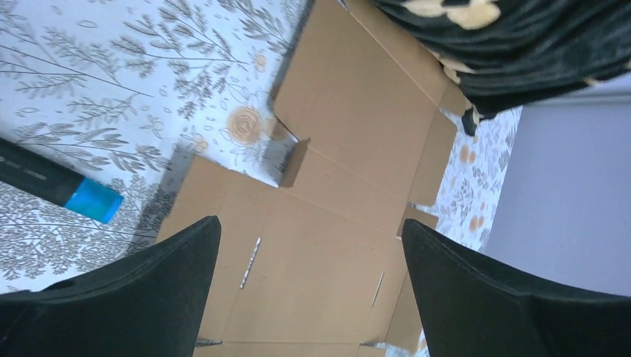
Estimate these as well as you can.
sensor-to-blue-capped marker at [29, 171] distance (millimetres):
219
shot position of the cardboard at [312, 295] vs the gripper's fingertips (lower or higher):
lower
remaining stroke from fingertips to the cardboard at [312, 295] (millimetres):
78
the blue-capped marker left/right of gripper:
left
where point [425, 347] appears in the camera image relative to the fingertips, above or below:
below
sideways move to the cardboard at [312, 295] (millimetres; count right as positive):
-5
